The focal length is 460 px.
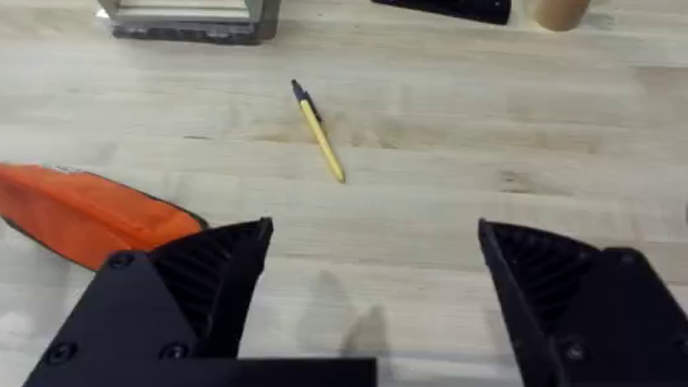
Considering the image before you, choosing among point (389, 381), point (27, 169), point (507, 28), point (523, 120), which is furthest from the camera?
point (507, 28)

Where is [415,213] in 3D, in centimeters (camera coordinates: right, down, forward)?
(7.8, 2.2, 49.9)

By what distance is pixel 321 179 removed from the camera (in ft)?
1.713

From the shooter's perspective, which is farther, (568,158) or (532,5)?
(532,5)

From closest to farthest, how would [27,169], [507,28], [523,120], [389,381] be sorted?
[389,381], [27,169], [523,120], [507,28]

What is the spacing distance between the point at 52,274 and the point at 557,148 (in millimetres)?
567

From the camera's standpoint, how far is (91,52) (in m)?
0.613

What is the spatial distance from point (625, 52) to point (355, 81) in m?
0.343

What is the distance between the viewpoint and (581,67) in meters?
0.556

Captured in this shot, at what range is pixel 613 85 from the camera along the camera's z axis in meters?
0.543

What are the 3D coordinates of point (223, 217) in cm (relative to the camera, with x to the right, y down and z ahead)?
(-13.1, 2.6, 51.3)

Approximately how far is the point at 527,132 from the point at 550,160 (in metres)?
0.042

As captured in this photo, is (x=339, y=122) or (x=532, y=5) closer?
(x=339, y=122)

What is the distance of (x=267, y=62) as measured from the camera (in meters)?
0.589

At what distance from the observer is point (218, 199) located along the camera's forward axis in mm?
522

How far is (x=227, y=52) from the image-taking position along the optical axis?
1.967ft

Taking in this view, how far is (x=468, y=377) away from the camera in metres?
0.434

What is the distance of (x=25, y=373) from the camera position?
465 mm

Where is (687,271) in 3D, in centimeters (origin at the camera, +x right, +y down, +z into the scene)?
(35.2, 8.0, 45.4)

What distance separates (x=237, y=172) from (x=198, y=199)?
52 millimetres

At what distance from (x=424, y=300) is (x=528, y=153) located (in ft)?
0.686

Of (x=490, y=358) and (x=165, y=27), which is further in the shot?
(x=165, y=27)

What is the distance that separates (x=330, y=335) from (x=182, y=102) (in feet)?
1.092
